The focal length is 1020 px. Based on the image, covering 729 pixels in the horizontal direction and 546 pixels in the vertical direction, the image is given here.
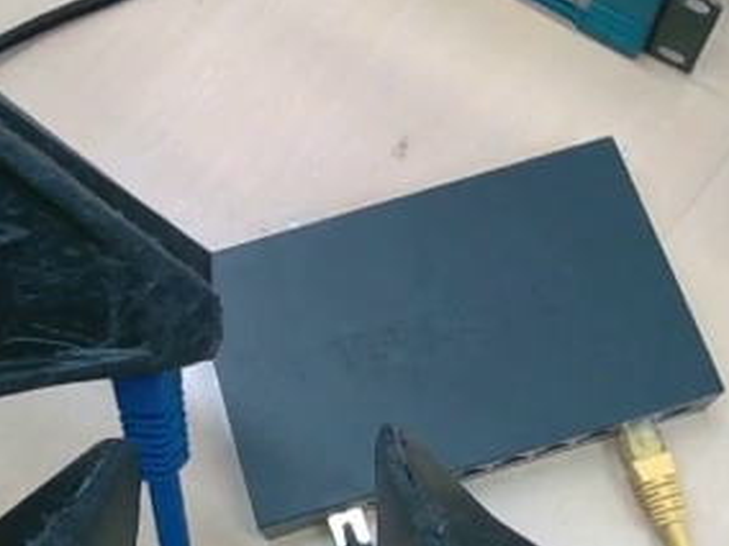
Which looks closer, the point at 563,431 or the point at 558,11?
the point at 563,431

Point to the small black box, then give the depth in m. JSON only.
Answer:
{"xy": [453, 321], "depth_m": 0.342}

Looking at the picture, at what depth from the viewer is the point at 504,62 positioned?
409 millimetres

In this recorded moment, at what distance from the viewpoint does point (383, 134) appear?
1.307ft

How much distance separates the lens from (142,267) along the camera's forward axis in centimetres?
15.4

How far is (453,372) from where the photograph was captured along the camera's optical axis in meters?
0.34

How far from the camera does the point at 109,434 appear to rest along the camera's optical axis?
0.36m

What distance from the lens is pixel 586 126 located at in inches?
15.60

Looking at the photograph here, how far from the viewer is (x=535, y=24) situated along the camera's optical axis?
1.363ft

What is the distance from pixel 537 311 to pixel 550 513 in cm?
6.8

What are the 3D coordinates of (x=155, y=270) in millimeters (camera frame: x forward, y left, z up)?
(155, 32, 0)

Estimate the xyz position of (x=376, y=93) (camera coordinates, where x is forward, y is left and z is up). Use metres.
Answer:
(0.406, -0.004, 0.070)

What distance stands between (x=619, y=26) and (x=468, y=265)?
118 millimetres

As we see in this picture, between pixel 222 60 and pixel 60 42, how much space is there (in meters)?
0.07

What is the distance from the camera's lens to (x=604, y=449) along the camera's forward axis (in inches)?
13.70

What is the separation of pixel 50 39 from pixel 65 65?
0.050 feet

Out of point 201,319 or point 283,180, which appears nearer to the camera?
point 201,319
